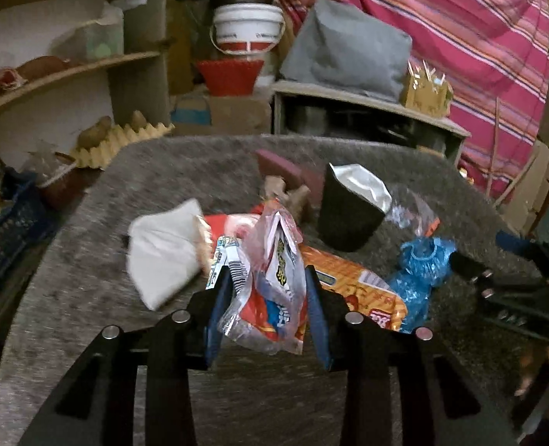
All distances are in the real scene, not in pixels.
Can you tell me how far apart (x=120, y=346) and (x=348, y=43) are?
37.24 inches

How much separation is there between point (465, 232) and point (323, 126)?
730 mm

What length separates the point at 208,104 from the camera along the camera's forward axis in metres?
0.67

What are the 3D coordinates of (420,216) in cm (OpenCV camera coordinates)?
(20.5, -0.7, 29.0)

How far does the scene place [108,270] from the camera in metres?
0.19

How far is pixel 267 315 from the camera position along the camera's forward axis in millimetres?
100

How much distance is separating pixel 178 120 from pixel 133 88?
0.715 ft

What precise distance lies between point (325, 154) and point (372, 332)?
0.37m

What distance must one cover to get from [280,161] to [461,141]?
854 mm

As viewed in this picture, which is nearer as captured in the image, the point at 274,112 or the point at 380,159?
the point at 380,159

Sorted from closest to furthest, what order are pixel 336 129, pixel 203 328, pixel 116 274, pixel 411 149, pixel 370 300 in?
1. pixel 203 328
2. pixel 370 300
3. pixel 116 274
4. pixel 411 149
5. pixel 336 129

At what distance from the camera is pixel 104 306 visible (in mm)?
163

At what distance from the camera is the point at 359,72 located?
0.70 meters

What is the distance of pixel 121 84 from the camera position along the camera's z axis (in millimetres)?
615

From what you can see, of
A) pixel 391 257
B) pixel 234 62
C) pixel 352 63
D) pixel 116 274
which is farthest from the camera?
pixel 352 63

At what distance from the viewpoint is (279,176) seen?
0.26 metres

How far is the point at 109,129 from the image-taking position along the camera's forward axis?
2.117ft

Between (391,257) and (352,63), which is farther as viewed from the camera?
(352,63)

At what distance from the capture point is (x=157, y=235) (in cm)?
20.3

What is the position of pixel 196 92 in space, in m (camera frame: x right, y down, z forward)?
(-0.284, -0.477, 0.751)

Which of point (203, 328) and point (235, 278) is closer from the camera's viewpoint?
point (203, 328)

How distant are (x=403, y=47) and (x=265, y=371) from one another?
0.97 m

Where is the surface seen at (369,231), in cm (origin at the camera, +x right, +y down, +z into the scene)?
(8.9, 0.8, 21.2)
